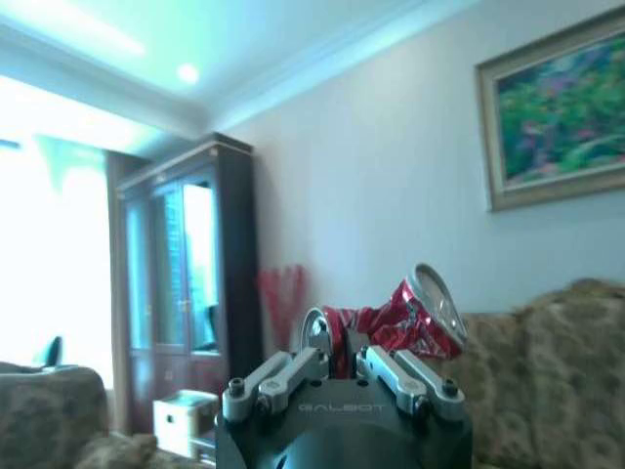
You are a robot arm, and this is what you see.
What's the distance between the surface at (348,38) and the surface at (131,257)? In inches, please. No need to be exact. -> about 105 in
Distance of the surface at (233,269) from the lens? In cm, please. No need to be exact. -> about 255 cm
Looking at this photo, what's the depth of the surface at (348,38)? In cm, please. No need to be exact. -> about 239 cm
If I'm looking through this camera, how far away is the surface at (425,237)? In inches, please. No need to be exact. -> about 80 in
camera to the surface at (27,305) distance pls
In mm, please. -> about 2836 mm
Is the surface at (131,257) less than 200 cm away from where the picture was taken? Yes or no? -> no
